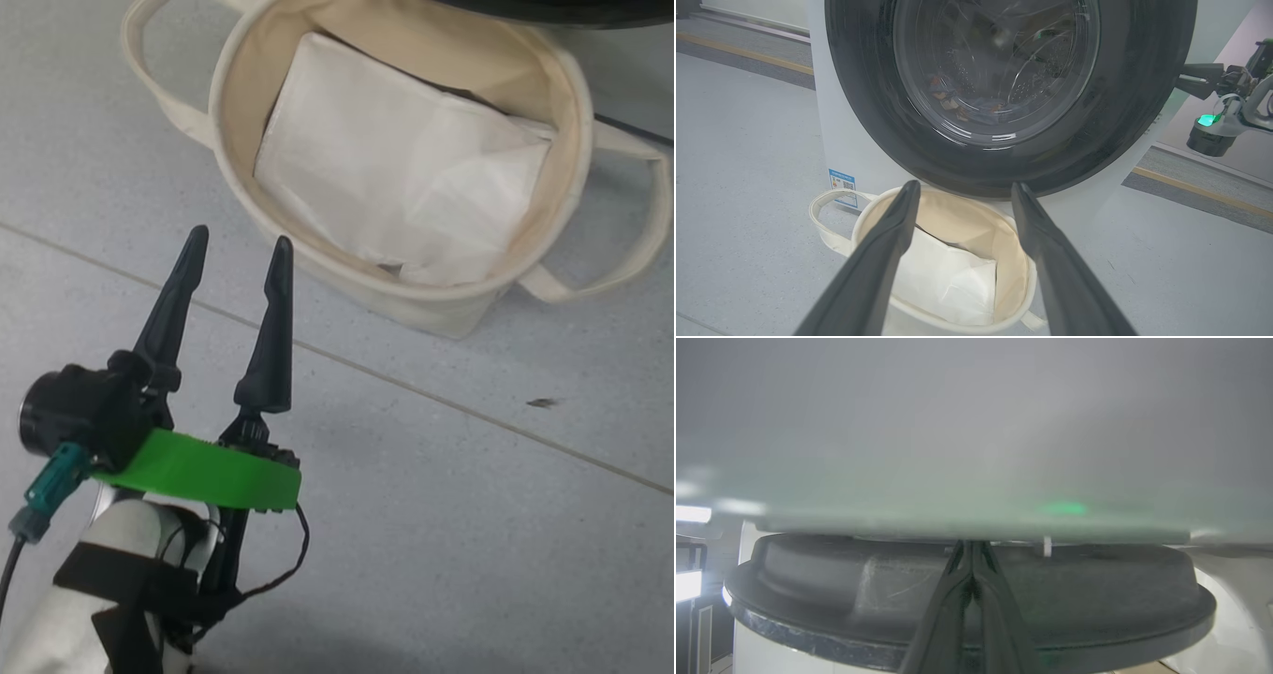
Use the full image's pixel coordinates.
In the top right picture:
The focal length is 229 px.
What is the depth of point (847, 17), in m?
0.31
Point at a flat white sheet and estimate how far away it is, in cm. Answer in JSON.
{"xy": [951, 280], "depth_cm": 46.5}
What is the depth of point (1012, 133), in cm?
42.5
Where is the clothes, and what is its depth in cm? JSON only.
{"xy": [955, 100], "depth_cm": 47.1}
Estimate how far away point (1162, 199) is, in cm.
104.8
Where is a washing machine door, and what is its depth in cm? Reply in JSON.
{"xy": [1123, 107], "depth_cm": 30.1}
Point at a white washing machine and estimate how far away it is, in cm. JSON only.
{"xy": [830, 117], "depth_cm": 45.1}
